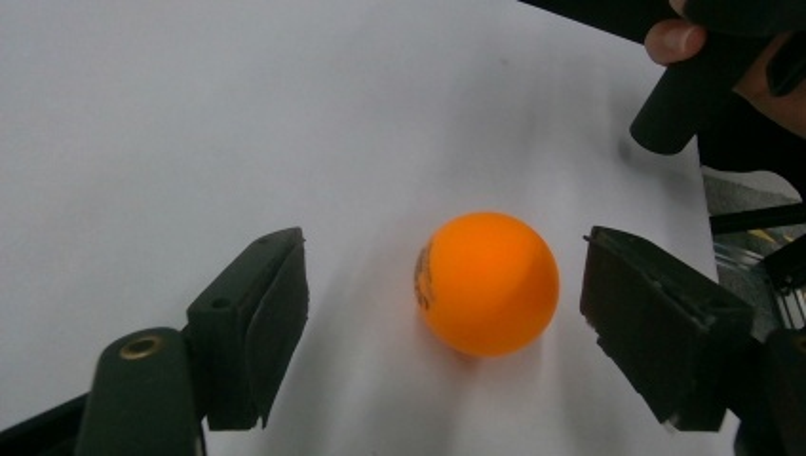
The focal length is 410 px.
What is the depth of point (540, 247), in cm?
10.8
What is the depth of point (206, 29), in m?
0.201
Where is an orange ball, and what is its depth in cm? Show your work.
Position in the image: (485, 276)
Edge pixels: (486, 213), (486, 356)
Apparent size = 356 - 213 = 143 px
Physical size ≈ 3.8 cm
Distance from the camera = focal length · physical size / apparent size = 410 · 3.8 / 143 = 10.9 cm
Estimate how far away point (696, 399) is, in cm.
6.7
